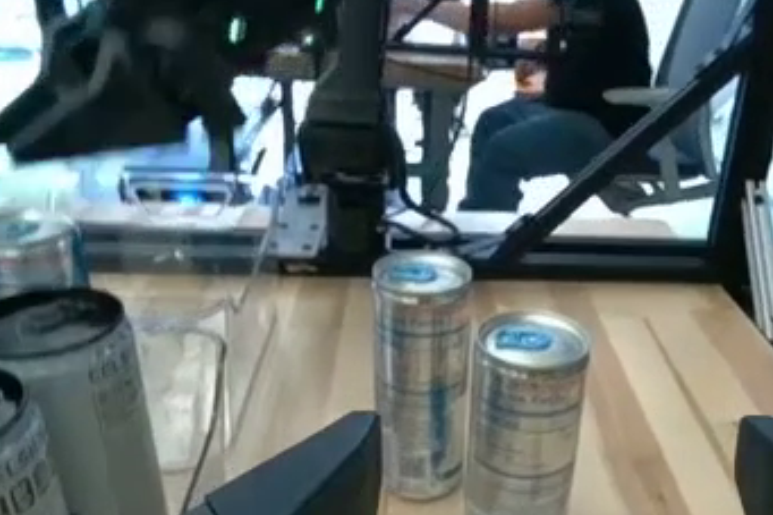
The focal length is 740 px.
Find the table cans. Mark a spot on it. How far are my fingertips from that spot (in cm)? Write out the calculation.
Where the fingertips would meet: at (562, 451), depth ≈ 11.0 cm
Table cans: at (522, 452), depth ≈ 33.7 cm
Forward = object depth − fingertip depth = 33.7 − 11.0 = 22.7 cm
Right of the fingertips ≈ 0.3 cm
Down from the fingertips ≈ 4.0 cm
Straight-line distance = √(forward² + right² + down²) = √(22.7² + 0.3² + 4.0²) = 23.1 cm
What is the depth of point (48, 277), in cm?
38.8
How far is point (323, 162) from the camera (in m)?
0.647
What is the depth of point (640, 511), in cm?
43.5
